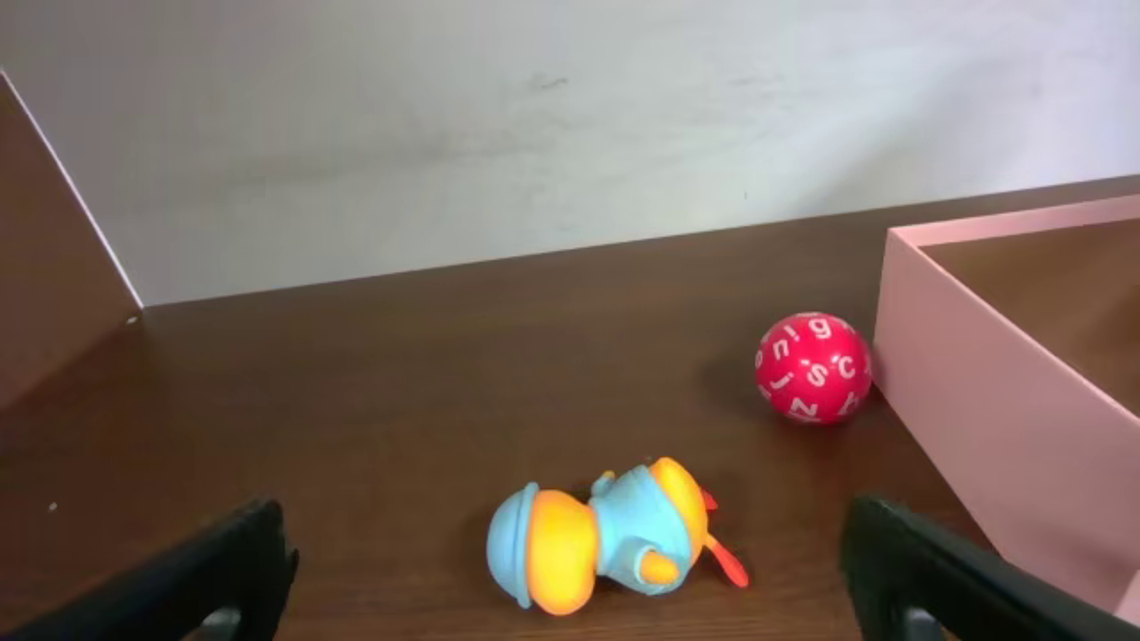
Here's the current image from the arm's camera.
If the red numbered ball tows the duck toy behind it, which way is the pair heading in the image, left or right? Right
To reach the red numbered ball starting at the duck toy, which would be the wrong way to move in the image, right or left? Left
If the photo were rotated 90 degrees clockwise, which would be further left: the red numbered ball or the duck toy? The duck toy
